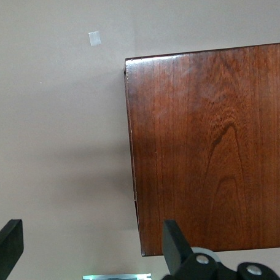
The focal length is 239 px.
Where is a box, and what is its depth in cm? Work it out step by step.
Pixel: (213, 147)
Edges: (210, 50), (226, 250)
Size in the image = √((226 − 210)² + (250 − 50)²) = 201 px
Actual size ≈ 34.2 cm
Distance = focal length × actual size ÷ size in the image = 239 × 34.2 ÷ 201 = 40.7 cm
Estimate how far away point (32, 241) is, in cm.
65.9
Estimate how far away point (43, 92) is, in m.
0.580
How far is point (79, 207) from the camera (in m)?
0.634
